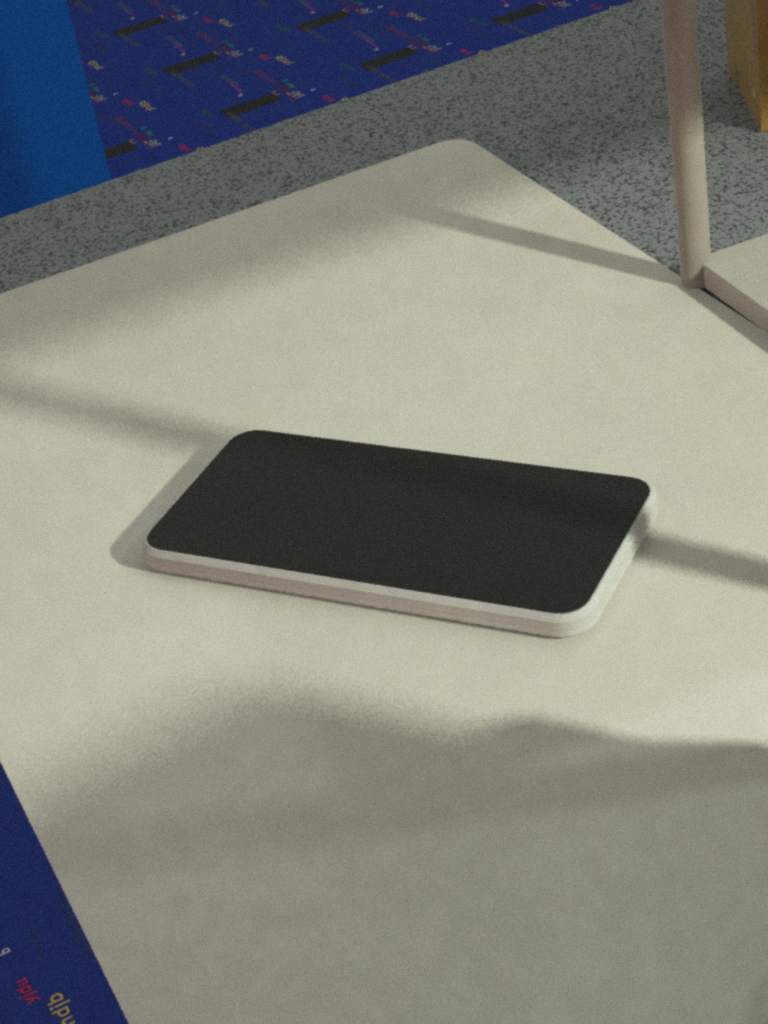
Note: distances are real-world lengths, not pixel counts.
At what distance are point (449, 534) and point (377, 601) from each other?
3.1cm

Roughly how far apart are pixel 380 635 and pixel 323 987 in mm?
127

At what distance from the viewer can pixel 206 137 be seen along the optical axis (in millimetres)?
2542

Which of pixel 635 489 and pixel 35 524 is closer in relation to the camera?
pixel 635 489

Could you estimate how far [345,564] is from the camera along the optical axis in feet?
1.806

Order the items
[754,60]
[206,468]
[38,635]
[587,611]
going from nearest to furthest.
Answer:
[587,611], [38,635], [206,468], [754,60]

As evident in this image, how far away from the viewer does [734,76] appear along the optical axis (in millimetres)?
813

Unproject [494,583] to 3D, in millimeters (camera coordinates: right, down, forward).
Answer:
(31, 20, 532)

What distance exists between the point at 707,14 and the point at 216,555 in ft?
1.478

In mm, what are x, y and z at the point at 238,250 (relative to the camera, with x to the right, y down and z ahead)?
(-58, -104, 750)

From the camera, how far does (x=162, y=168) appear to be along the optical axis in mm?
833

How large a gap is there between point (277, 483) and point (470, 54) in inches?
84.72

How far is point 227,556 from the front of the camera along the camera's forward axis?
1.847ft

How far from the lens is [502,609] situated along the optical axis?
0.523 metres

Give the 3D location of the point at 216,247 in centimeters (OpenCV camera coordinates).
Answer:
(-6.7, -10.5, 75.5)

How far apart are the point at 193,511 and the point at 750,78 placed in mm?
333

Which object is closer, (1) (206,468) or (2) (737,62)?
(1) (206,468)

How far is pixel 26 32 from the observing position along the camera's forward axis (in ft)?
7.100

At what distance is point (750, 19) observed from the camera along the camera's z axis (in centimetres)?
75.6

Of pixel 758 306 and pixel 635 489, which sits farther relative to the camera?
pixel 758 306

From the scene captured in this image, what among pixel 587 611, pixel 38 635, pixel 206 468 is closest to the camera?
pixel 587 611

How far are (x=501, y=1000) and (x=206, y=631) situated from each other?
0.167m

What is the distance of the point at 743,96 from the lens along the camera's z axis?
79.8 centimetres
